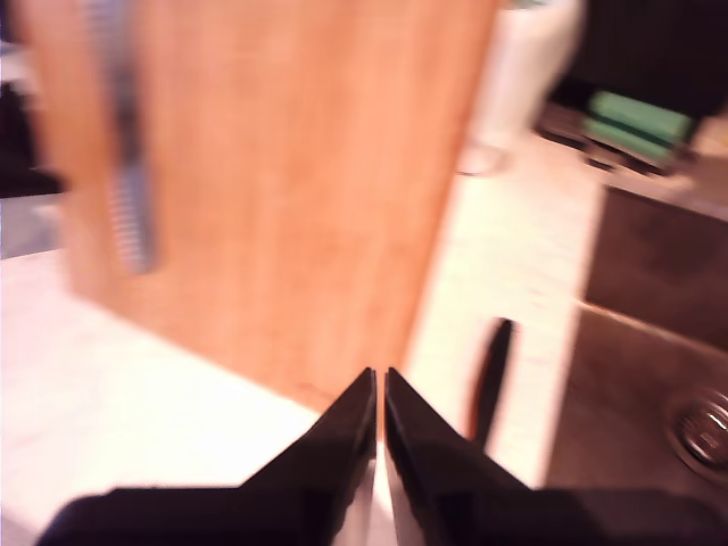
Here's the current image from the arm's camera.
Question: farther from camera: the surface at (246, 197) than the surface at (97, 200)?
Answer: nope

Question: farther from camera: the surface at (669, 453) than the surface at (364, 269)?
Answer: yep

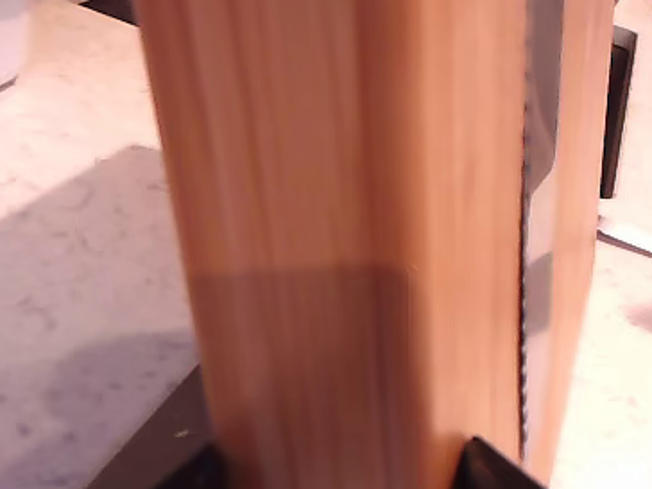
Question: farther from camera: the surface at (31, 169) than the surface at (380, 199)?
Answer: yep

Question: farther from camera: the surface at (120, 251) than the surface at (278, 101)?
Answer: yep

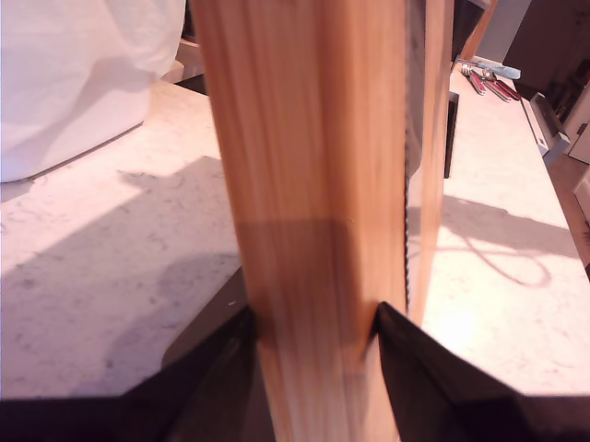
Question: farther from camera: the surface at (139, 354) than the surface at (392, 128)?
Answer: yep

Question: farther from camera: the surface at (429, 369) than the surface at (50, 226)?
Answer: nope

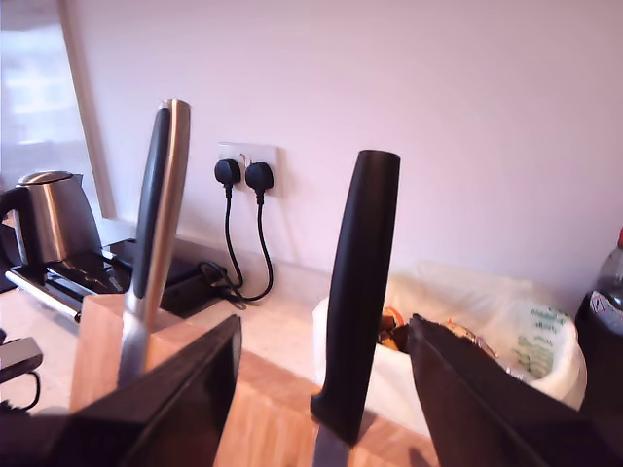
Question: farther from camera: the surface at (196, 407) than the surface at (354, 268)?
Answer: nope

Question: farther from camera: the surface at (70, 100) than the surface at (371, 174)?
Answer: yep

